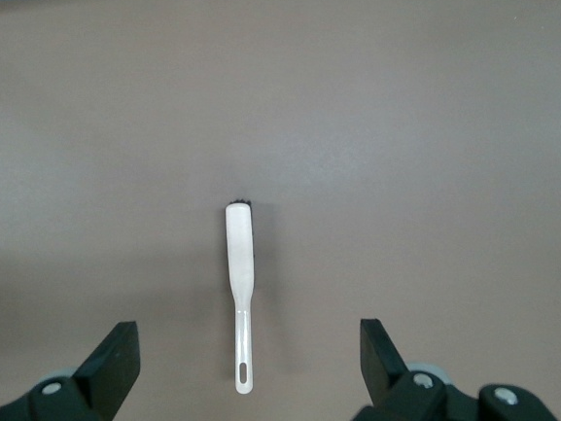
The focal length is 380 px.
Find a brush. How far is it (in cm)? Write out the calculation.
Pixel: (240, 265)
Edges: (237, 200), (247, 392)
Span in pixels = √((247 − 237)² + (392 − 200)²) = 192 px
Real span ≈ 28.3 cm
Distance = focal length × real span / span in pixels = 380 × 28.3 / 192 = 56.0 cm
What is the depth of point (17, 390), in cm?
61.5
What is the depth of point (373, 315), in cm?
62.0
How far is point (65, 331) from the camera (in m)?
0.618
